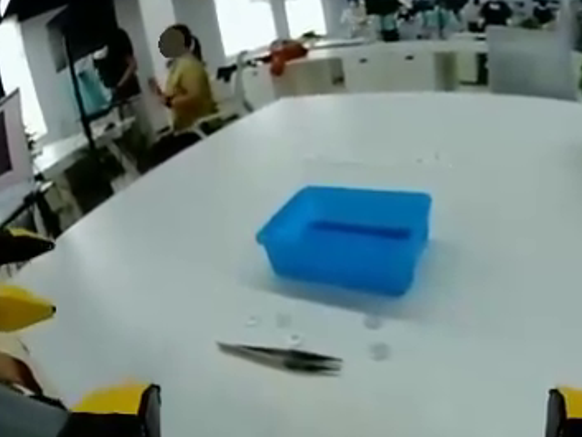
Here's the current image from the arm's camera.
the spot at pixel (276, 185) vs the spot at pixel (472, 436) closest ... spot at pixel (472, 436)
spatial distance the spot at pixel (450, 137) to the spot at pixel (437, 137) (cm) ... 3
additional distance the spot at pixel (333, 111) beyond the spot at pixel (437, 137) (cm) ... 33
distance from camera to the spot at pixel (577, 281) (cm) ... 26
farther item, the spot at pixel (175, 75) vs the spot at pixel (450, 137) ... spot at pixel (175, 75)
spatial distance the spot at pixel (276, 185) to the spot at pixel (175, 75) (cm) ... 170
